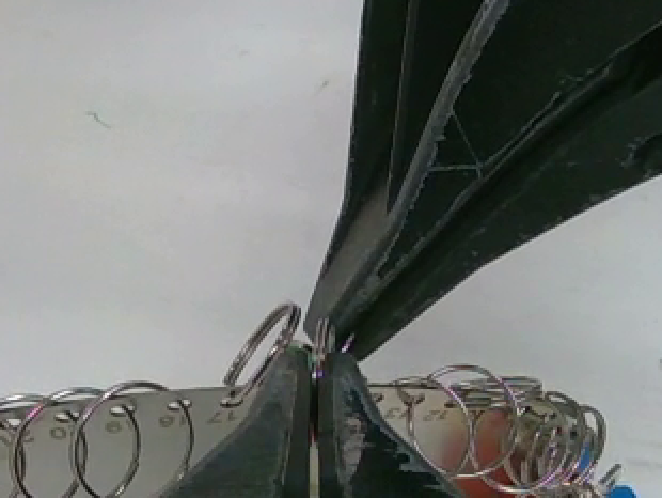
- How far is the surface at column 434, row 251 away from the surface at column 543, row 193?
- 2.2 centimetres
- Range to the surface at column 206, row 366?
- 30.7 centimetres
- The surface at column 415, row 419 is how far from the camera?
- 16.4 centimetres
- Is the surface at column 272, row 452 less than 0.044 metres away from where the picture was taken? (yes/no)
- No
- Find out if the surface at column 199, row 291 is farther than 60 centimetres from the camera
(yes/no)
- No
